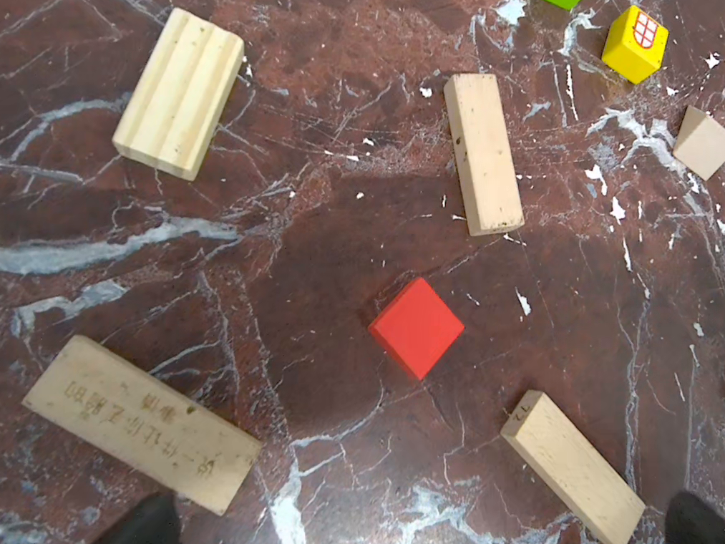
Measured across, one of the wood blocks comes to 3 centimetres.
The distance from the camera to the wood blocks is 24 centimetres.
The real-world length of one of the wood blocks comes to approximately 8 centimetres.
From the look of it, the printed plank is 17 centimetres from the camera.
